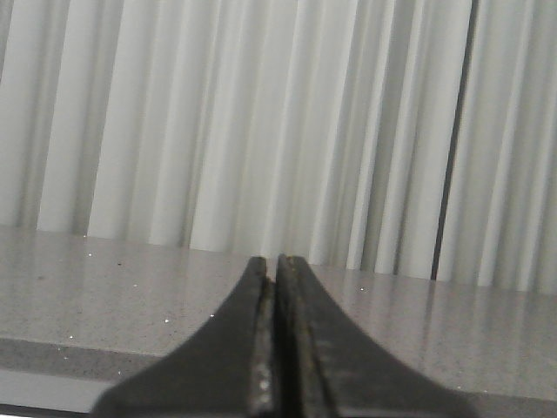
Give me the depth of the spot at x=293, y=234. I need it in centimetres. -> about 119.7 cm
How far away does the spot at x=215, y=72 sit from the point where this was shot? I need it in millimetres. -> about 1164 mm
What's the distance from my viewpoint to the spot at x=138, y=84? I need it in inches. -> about 45.3 in
